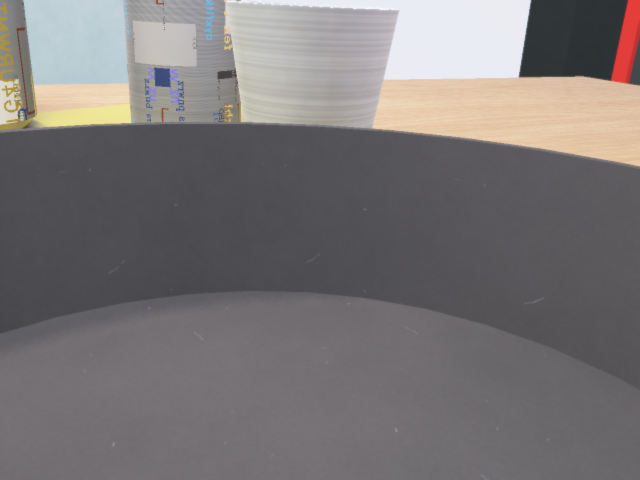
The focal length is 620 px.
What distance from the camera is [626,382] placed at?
0.136 metres

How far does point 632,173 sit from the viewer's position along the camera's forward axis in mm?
148

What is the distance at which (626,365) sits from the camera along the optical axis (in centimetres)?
13.7

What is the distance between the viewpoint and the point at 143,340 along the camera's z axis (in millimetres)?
143

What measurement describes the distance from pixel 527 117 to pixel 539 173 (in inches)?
13.63

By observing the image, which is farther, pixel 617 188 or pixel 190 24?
pixel 190 24

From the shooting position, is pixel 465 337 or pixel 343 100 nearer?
pixel 465 337

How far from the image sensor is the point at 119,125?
166 mm

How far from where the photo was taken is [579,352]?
14.4cm

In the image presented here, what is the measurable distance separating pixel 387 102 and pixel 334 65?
280mm

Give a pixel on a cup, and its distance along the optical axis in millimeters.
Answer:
(310, 61), 245 millimeters

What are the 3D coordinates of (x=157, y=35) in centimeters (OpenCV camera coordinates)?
(-8.7, -11.0, 33.2)

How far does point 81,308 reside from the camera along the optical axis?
0.506ft

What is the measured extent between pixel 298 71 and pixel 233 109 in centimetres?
12.6

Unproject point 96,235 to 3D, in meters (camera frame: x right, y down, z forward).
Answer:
(-0.058, -0.001, 0.159)

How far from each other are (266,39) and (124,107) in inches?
8.96

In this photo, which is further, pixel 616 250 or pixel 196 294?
pixel 196 294

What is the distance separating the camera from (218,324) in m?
0.151
